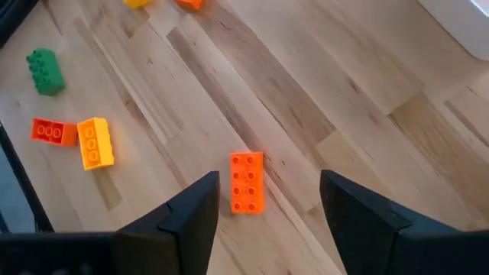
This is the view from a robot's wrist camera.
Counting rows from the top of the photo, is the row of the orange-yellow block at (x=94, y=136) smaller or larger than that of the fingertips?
Smaller.

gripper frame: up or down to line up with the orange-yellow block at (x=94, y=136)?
Down.

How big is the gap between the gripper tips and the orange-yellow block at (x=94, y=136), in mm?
309mm.

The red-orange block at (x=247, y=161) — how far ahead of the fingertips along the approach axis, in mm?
140mm.

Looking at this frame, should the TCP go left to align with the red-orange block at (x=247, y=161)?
Yep.

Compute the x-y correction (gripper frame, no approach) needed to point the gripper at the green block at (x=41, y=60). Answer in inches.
12.7in left, 1.4in up.

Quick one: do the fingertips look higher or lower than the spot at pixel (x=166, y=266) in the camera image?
Higher.

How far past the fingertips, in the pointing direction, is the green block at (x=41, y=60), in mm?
289mm.

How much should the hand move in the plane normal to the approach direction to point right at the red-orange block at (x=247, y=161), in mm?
13mm left, 60mm down.

